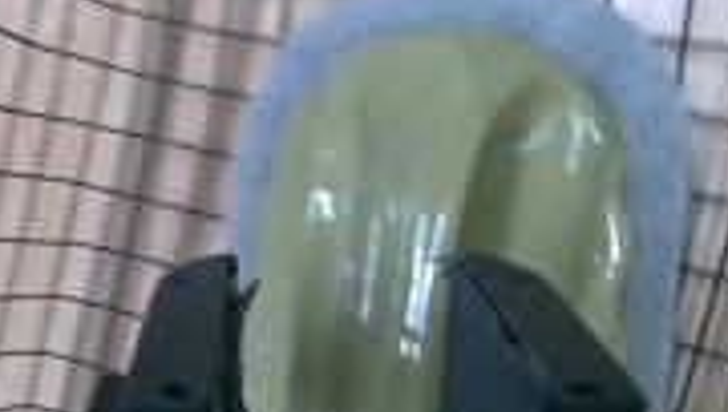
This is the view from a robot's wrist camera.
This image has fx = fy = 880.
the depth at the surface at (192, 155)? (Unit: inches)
Relative to the camera, the surface at (192, 155) sits at a depth of 7.6 in.
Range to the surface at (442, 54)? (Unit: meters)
The z-distance from the camera to the surface at (442, 54) is 0.126 m.
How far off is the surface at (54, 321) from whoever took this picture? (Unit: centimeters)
Measured from the camera, the surface at (54, 321) is 20.1 cm away.
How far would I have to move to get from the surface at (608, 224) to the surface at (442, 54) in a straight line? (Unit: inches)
As the crow flies, the surface at (608, 224) to the surface at (442, 54) is 1.3 in.
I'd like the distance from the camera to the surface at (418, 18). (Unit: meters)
The estimated depth of the surface at (418, 18) from the camera is 0.147 m.
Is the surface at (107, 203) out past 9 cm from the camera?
yep
